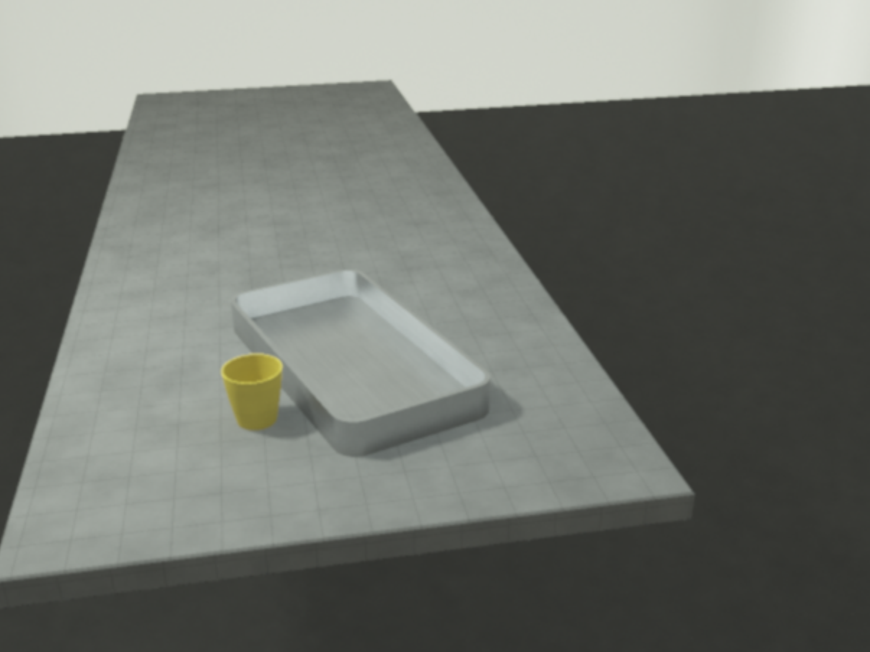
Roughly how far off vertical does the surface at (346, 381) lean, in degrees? 90
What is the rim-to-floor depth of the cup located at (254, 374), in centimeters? 5.4
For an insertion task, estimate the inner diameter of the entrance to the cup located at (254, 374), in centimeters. 5.4
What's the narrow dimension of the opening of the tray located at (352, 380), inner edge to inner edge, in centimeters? 15.6
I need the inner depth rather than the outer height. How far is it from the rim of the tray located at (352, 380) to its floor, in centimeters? 3.3
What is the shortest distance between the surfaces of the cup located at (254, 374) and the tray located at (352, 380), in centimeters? 1.7
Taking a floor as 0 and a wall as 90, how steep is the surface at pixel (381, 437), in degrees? 90
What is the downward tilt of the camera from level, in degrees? 27
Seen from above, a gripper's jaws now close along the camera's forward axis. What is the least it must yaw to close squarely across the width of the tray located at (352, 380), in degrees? 60
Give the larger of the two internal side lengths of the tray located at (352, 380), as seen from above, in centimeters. 30.9
